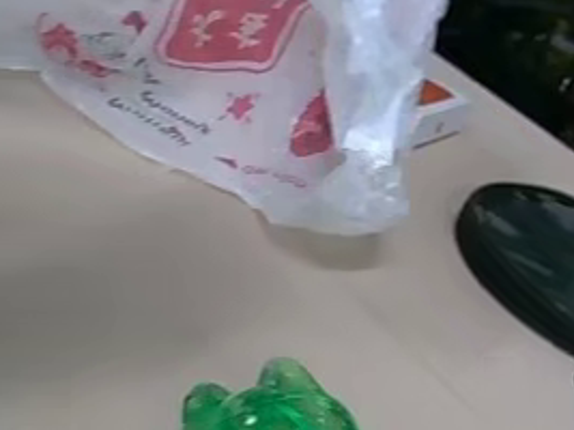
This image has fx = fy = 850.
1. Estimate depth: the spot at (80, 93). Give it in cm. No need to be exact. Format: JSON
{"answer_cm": 48}
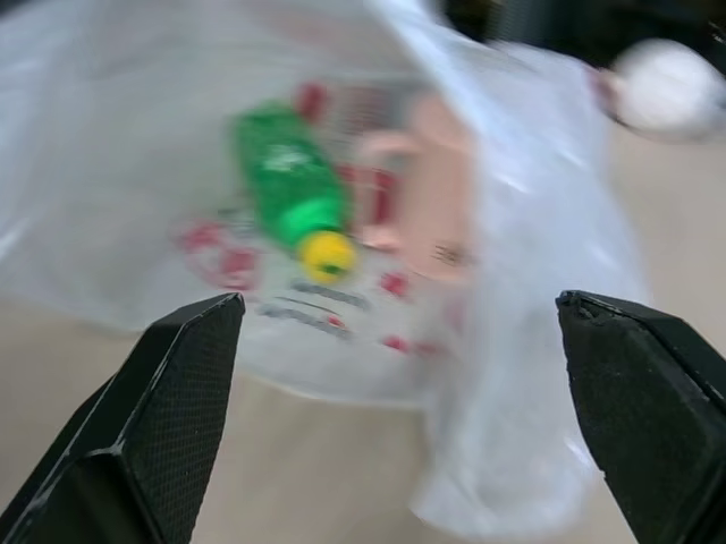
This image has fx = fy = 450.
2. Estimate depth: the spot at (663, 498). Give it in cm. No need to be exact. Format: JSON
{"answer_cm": 7}
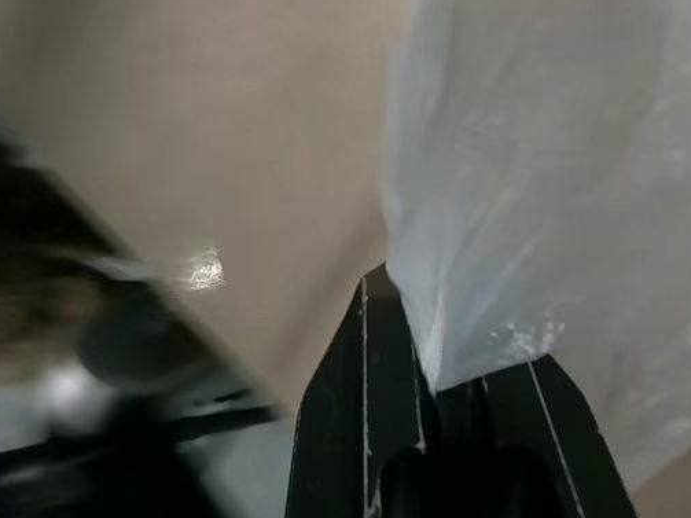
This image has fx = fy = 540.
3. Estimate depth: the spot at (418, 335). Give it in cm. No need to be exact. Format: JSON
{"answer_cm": 7}
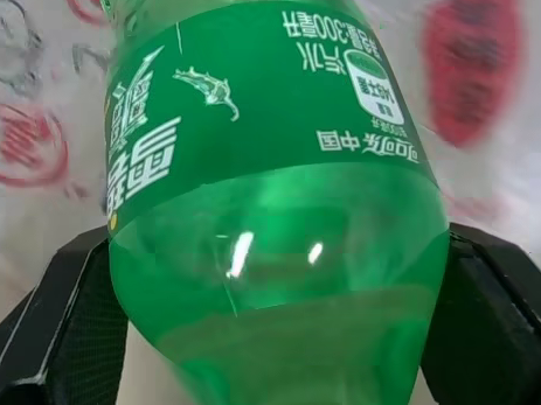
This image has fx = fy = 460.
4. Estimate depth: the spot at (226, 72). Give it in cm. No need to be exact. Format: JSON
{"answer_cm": 7}
